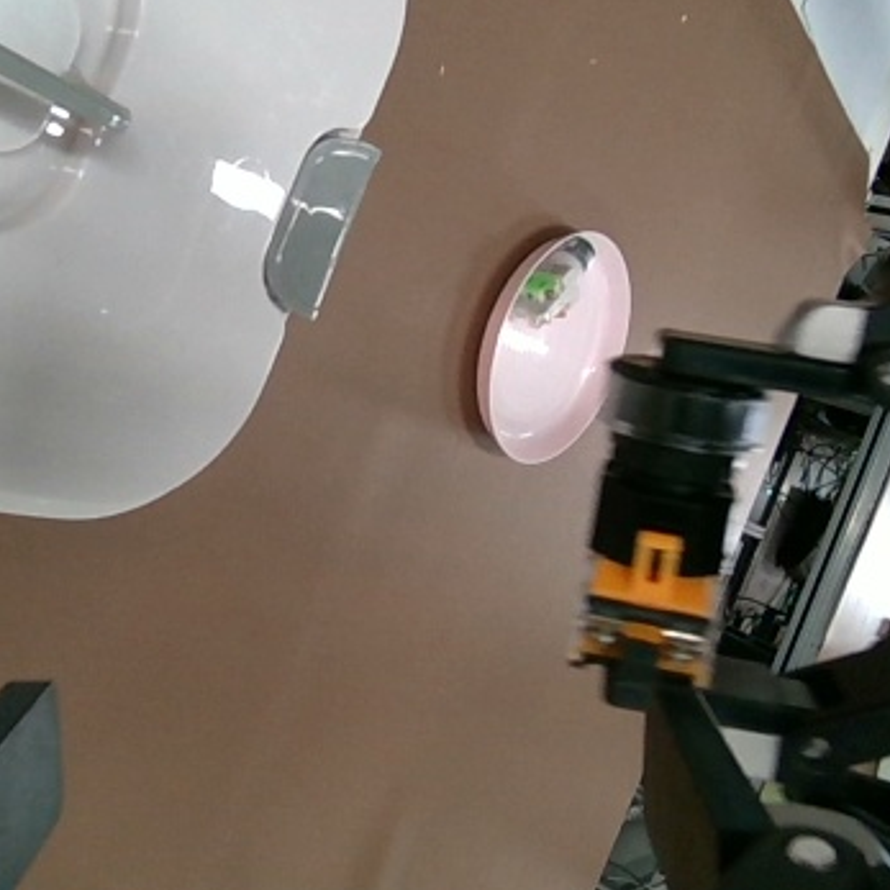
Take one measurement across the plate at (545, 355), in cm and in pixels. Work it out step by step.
Actual span ~ 17.5 cm
Edges: (508, 454), (596, 235)
Span in the image = sqrt((596 - 508)**2 + (454 - 235)**2) = 236 px
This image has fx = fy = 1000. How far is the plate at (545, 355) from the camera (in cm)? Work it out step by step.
Distance from the camera = focal length * actual span / span in the image = 1000 * 17.5 / 236 = 74.2 cm
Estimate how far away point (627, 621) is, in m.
0.196
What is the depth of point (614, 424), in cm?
20.3
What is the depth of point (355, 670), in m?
0.704
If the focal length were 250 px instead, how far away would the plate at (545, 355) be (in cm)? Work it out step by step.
Distance from the camera = focal length * actual span / span in the image = 250 * 17.5 / 236 = 18.5 cm
